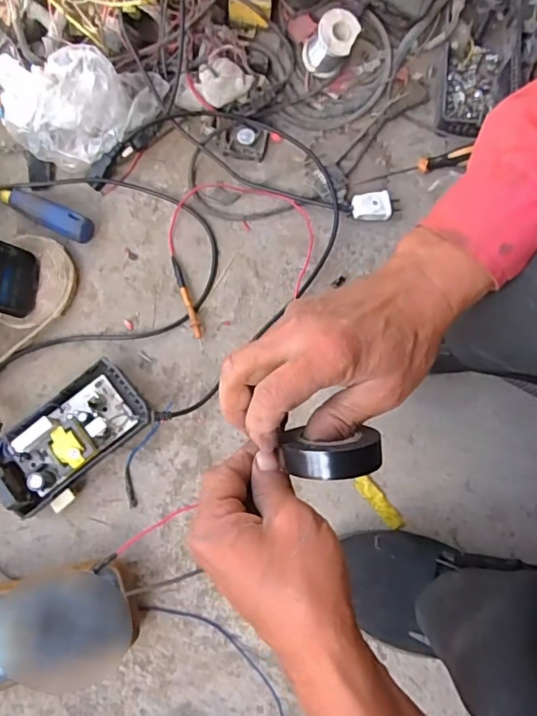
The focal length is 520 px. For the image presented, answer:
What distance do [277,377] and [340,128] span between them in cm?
50.0

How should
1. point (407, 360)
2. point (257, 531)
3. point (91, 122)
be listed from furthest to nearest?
point (91, 122), point (407, 360), point (257, 531)

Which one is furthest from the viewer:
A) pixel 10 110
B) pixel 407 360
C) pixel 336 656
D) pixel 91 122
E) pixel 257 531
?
pixel 91 122

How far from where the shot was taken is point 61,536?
0.530 meters

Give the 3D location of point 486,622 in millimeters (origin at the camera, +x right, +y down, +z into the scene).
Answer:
(133, 164, 338)

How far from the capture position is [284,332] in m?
0.320

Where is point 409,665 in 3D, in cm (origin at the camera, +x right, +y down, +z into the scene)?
(13.6, 30.2, 53.1)

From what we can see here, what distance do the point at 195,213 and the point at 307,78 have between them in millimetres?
240

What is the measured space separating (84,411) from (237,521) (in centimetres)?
31.3

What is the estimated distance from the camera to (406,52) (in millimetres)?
696

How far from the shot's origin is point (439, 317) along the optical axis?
325 millimetres

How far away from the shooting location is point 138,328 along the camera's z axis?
0.592 meters

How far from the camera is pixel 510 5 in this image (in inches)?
28.14

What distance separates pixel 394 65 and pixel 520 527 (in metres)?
0.564

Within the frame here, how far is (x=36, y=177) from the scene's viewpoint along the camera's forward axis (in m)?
0.628

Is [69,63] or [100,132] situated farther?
[100,132]

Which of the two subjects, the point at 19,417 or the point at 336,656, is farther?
the point at 19,417

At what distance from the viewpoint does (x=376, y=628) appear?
19.94 inches

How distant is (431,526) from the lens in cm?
56.6

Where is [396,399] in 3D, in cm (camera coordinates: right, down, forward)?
(7.5, 2.5, 32.2)

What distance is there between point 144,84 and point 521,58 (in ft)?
1.573

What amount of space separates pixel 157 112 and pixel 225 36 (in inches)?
5.36

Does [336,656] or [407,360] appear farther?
[407,360]
